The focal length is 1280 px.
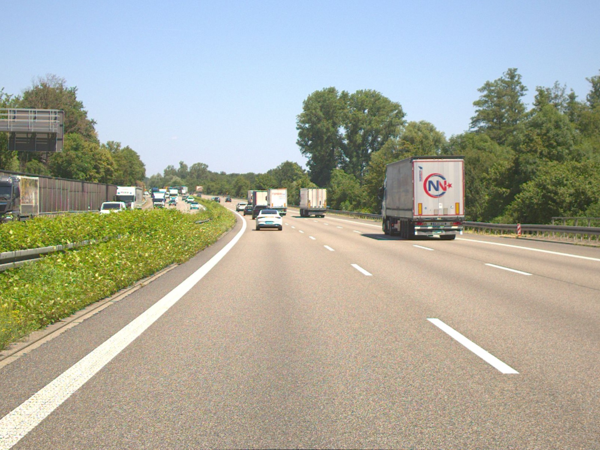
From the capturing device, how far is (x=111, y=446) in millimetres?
8247

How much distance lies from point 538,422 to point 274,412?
197 cm

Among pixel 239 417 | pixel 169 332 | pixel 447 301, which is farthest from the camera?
pixel 447 301

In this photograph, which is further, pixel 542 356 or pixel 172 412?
pixel 542 356

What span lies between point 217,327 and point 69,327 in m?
1.96

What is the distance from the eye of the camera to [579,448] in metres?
8.23

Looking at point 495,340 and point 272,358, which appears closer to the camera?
point 272,358

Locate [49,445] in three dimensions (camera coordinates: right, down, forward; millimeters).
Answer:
(-1590, 1390, 8160)

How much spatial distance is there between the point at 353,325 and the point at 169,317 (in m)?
2.76

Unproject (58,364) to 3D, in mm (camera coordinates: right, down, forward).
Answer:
(-2348, 1346, 12493)

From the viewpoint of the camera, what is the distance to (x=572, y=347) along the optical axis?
14.3 meters

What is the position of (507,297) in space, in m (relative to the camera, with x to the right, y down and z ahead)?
(3.57, 1.24, 22.11)

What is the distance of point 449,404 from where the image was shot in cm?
1000

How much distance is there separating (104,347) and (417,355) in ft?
11.4

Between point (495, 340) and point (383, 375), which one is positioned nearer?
point (383, 375)

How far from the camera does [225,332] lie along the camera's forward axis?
1586 centimetres

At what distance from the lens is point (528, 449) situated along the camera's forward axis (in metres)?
8.11

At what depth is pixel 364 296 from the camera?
73.6 ft

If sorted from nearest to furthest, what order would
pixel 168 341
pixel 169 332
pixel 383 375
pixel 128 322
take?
pixel 383 375 < pixel 168 341 < pixel 169 332 < pixel 128 322

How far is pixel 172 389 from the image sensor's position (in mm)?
10905

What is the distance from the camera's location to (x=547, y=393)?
416 inches

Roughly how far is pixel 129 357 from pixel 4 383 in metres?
2.23

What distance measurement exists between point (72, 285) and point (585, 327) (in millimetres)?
8011
